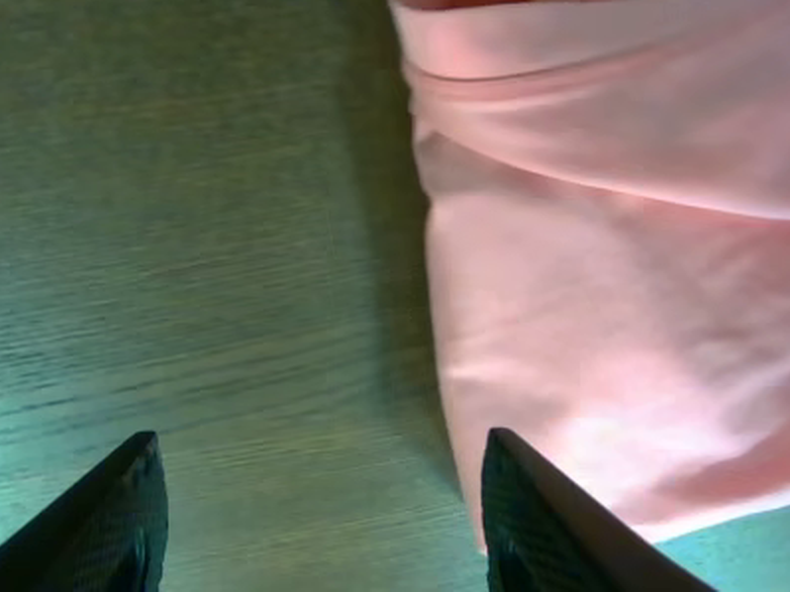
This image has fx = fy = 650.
**What's the left-right and up-down distance between where the gripper is pointing and the pink cloth located at <690, 117>, in cm? No need to be exact.**
right 11; up 2

**How far away from the viewer does the pink cloth located at <690, 117> sit, in cm? No need to be exact. Number only.**
19

